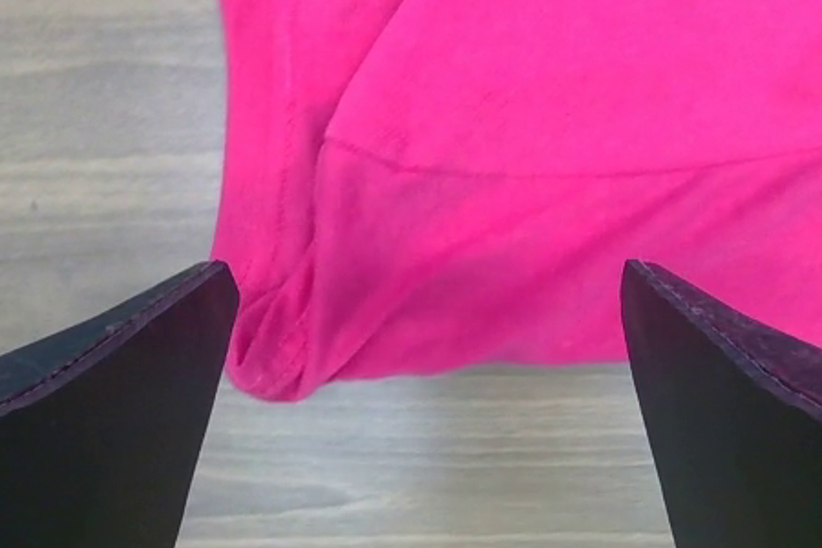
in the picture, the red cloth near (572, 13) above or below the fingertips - above
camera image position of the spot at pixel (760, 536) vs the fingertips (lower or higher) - lower
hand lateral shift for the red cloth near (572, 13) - right by 4.5 centimeters
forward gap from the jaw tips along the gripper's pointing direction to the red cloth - 11.1 centimeters
